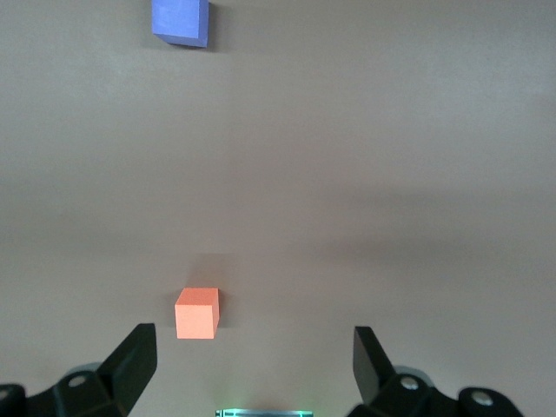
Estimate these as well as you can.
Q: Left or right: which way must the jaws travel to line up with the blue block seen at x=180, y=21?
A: left
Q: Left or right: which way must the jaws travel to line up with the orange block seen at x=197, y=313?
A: left
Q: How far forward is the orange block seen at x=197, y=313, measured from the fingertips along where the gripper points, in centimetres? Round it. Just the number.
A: 36
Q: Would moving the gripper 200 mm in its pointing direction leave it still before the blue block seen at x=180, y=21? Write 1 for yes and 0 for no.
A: 1
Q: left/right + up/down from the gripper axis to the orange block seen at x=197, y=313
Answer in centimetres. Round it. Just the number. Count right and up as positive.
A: -12, -15
